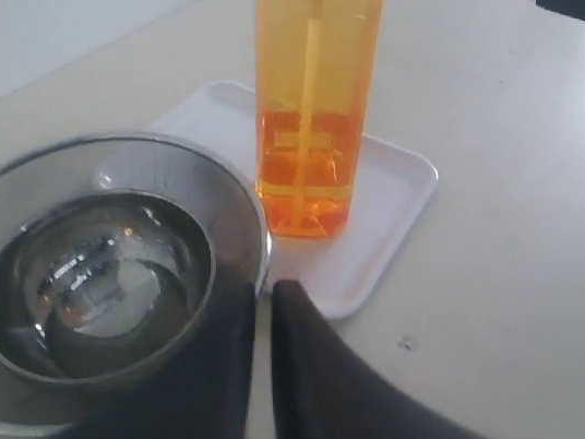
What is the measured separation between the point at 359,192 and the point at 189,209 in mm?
156

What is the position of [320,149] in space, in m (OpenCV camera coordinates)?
(0.019, -0.048, 0.362)

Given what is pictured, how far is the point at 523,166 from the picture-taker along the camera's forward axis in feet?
1.58

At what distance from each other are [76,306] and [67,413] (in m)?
0.08

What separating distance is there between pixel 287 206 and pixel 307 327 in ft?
0.99

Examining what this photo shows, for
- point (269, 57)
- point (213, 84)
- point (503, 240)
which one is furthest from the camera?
point (213, 84)

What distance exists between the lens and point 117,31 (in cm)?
61.7

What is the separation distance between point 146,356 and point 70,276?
0.08 m

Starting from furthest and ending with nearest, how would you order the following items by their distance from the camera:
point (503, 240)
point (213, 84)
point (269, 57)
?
1. point (213, 84)
2. point (503, 240)
3. point (269, 57)

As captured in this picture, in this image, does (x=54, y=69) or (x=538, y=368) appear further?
(x=54, y=69)

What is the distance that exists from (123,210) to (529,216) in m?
0.31

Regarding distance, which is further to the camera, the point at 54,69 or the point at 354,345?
the point at 54,69

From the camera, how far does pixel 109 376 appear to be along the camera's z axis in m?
0.29

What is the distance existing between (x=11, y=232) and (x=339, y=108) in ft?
0.74

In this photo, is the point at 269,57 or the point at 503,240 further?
the point at 503,240

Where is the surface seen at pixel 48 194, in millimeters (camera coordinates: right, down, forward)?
(-170, -17, 370)

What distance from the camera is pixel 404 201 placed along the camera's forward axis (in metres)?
0.45

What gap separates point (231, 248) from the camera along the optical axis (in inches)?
13.45

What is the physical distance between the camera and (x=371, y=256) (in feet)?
1.35

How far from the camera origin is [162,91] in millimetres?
559

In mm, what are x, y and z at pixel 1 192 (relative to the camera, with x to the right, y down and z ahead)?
(-200, -18, 363)

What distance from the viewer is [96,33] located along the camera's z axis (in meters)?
0.60

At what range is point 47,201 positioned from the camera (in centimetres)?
36.7
